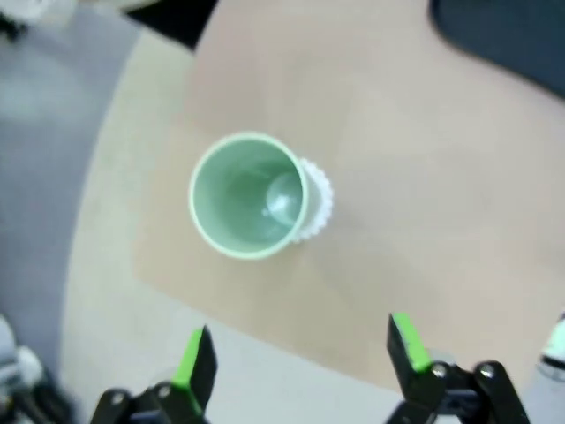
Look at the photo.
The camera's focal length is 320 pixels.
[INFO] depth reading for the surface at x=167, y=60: 56.3 inches
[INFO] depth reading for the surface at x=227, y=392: 49.7 inches
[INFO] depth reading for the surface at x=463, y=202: 12.9 inches
